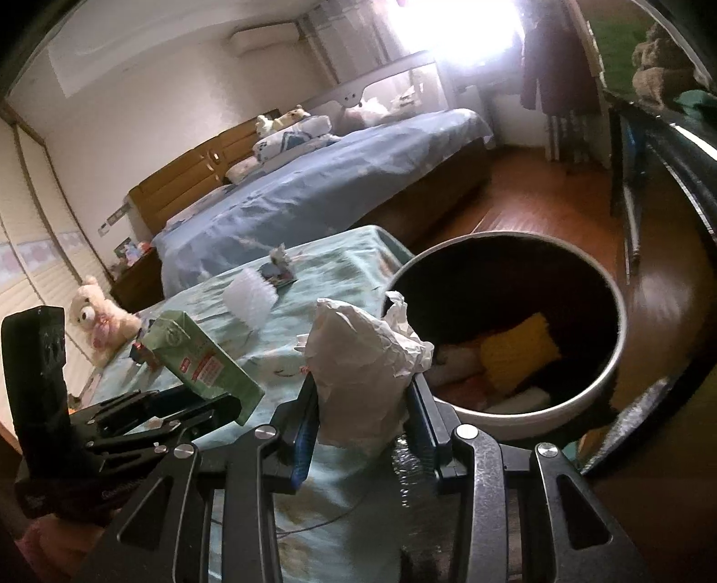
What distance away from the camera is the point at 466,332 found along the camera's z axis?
0.30 m

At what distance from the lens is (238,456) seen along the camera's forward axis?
63 millimetres

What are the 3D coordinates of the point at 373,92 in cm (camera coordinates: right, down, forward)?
(11.6, -161.2, 185.5)

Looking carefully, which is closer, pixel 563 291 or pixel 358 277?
pixel 563 291

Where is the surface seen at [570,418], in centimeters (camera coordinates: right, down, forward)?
(12.3, 7.1, 11.5)

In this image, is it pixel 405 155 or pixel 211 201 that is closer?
pixel 405 155

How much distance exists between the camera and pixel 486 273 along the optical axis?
0.27 metres

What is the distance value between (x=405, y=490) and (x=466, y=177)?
1561 millimetres

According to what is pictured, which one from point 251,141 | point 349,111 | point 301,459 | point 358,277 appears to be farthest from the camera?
point 251,141

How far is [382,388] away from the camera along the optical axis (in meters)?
0.11

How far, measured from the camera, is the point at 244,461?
6.1 centimetres

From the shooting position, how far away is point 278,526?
137 millimetres

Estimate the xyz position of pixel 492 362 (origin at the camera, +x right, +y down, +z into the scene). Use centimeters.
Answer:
(13.0, 6.7, 24.4)

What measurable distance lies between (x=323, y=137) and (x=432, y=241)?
3.788ft

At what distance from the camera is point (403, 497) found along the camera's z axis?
0.14m

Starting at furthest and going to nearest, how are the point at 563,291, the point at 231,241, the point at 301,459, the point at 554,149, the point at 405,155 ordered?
the point at 554,149 > the point at 405,155 > the point at 231,241 > the point at 563,291 > the point at 301,459

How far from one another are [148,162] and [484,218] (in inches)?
110.52

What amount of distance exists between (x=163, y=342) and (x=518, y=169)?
86.73 inches

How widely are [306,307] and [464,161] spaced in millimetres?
1384

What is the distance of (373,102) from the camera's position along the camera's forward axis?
6.531ft

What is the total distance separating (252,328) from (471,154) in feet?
5.05

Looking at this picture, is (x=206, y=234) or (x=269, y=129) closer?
(x=206, y=234)

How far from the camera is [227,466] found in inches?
2.31
